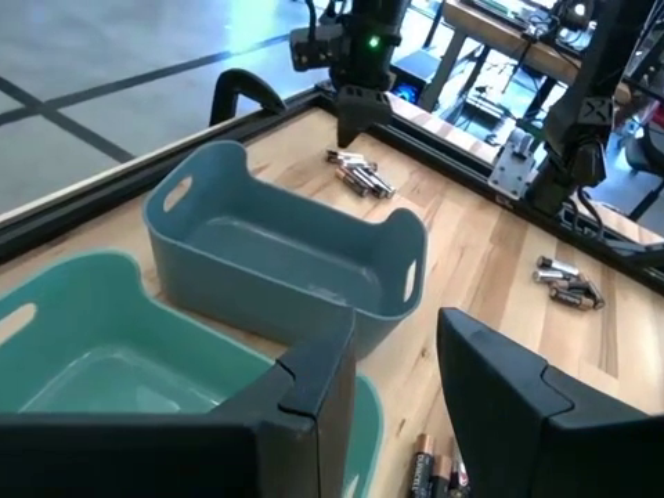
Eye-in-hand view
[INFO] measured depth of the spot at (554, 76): 178.2 centimetres
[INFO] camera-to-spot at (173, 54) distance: 263.8 centimetres
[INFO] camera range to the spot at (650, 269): 58.6 centimetres
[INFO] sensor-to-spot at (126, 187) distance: 41.8 centimetres
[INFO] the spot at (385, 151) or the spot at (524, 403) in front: the spot at (524, 403)
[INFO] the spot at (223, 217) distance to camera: 43.4 centimetres
